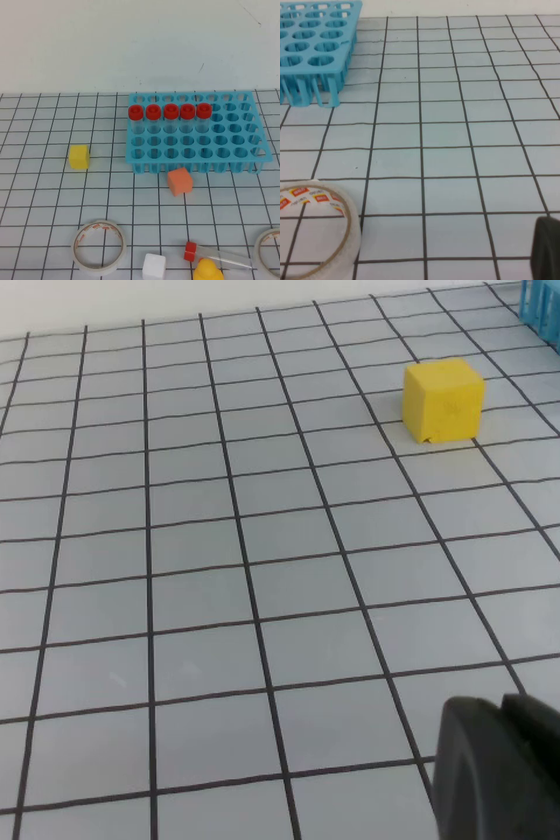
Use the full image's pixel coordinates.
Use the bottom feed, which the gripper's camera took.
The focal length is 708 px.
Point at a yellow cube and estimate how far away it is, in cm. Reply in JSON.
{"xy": [442, 400], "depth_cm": 41.4}
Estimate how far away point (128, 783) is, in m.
0.266
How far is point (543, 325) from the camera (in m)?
0.528
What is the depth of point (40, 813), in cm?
25.9
